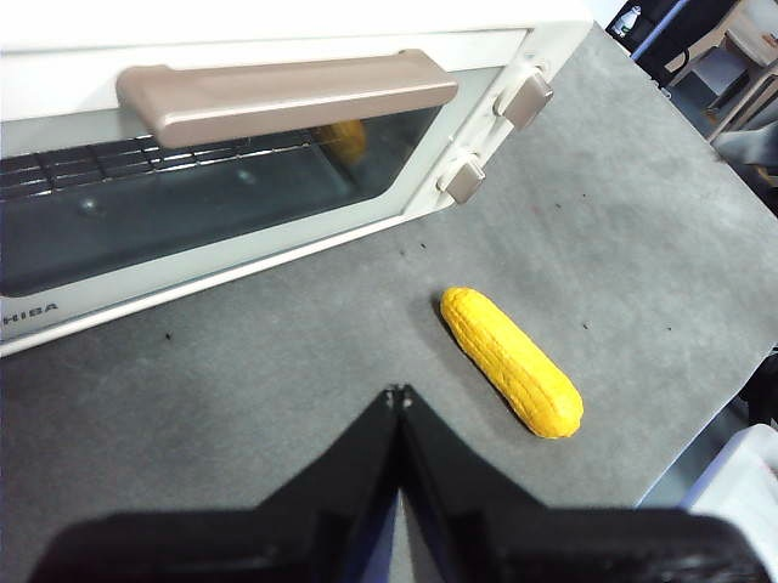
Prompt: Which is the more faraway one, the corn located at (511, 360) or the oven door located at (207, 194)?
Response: corn

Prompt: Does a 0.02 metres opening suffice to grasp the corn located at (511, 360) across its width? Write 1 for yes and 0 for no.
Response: 0

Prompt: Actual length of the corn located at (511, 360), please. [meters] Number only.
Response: 0.137

